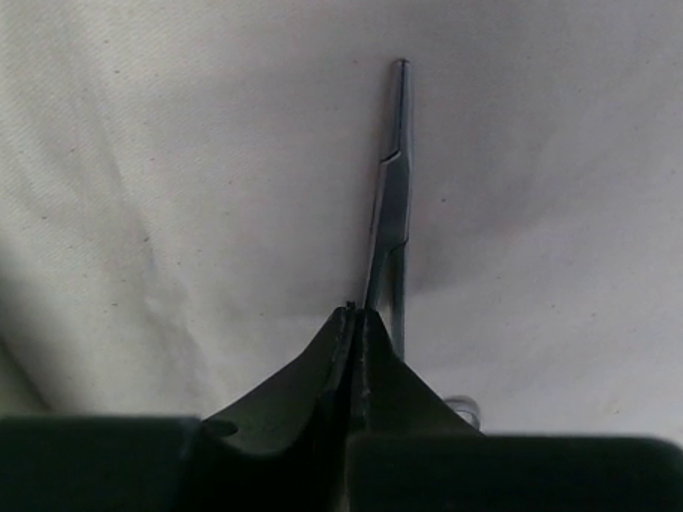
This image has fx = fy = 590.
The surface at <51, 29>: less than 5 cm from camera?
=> no
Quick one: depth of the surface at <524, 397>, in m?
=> 0.193 m
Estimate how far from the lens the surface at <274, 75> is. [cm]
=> 11.1 cm
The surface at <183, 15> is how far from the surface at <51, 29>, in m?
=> 0.021 m
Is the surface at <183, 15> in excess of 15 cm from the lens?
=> no
